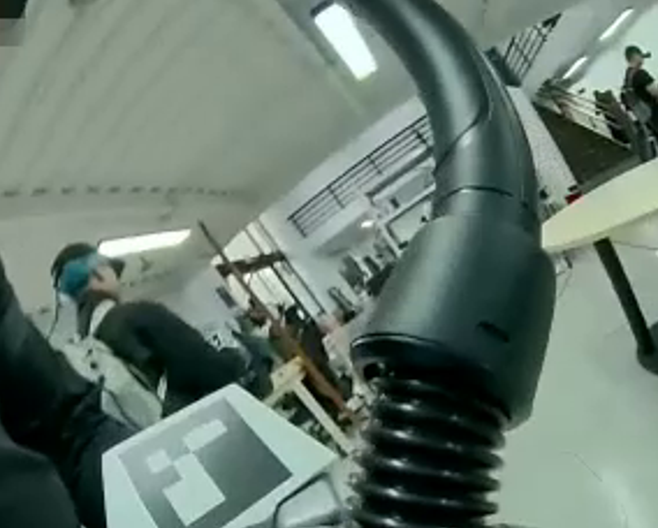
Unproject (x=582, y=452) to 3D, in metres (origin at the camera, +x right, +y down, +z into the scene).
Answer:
(0.939, 0.681, 0.955)

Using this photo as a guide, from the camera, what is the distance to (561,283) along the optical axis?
2.620m

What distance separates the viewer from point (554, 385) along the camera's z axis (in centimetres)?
146.2

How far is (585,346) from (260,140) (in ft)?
11.712

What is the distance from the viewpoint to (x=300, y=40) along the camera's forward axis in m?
2.706

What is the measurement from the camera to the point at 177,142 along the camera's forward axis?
3.089m

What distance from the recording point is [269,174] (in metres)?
4.733

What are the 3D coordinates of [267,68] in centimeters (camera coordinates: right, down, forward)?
(-54.4, -161.2, 292.4)

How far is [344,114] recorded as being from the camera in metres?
4.367

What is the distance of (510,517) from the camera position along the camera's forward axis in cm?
91.7

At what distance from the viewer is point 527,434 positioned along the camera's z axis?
4.193ft

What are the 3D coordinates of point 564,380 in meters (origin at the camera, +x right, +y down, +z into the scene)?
(1.180, 0.554, 1.439)

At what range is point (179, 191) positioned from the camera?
3751 millimetres
